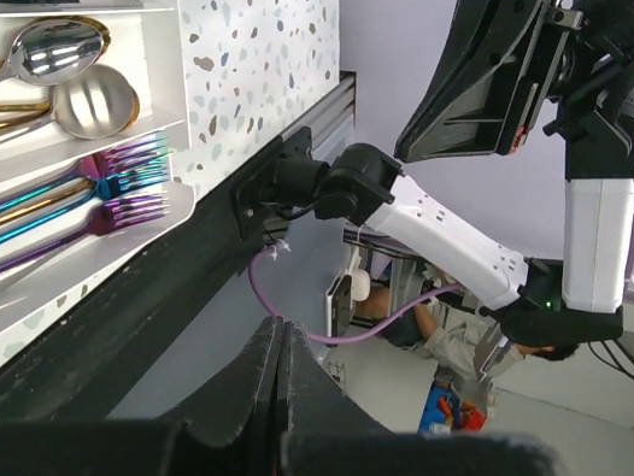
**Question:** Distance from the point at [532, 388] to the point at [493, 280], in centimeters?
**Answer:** 291.5cm or so.

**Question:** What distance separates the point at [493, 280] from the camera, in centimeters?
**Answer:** About 54.2cm.

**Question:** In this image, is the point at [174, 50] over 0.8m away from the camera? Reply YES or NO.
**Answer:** NO.

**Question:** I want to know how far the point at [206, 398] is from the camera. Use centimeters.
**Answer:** It's about 7.9cm away.

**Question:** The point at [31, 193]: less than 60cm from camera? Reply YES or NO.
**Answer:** YES.

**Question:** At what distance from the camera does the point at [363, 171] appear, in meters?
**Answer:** Depth: 0.528m.

